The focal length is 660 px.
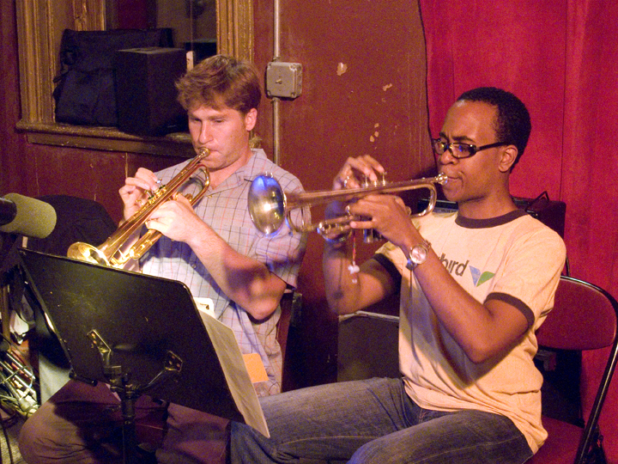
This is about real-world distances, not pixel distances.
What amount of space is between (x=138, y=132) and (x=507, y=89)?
1.85 m

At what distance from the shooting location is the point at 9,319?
387cm

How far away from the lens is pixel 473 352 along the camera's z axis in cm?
162

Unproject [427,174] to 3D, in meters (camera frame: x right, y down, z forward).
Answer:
(0.52, -0.25, 2.87)

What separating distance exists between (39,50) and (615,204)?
10.4ft

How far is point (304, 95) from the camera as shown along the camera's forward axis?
3.08 m

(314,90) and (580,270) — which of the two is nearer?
(580,270)

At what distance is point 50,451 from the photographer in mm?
2195

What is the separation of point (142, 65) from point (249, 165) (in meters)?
1.19

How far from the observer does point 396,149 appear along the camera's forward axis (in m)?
2.90

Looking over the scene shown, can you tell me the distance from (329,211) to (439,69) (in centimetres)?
117

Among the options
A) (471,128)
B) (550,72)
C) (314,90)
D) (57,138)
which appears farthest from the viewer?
(57,138)

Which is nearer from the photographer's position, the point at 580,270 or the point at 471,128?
the point at 471,128

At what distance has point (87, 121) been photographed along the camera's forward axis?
12.1 ft

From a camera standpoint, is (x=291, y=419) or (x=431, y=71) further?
(x=431, y=71)

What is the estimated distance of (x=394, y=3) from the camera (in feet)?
9.16

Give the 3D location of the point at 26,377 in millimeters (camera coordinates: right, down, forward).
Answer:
(-1419, 730, 3297)

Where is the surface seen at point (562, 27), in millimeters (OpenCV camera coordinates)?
(925, -744, 2396)

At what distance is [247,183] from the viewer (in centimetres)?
233

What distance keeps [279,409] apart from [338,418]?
0.17 meters

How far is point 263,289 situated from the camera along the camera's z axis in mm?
2102

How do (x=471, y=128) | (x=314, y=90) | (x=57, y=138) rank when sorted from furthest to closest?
(x=57, y=138), (x=314, y=90), (x=471, y=128)

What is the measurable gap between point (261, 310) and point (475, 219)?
2.40 ft
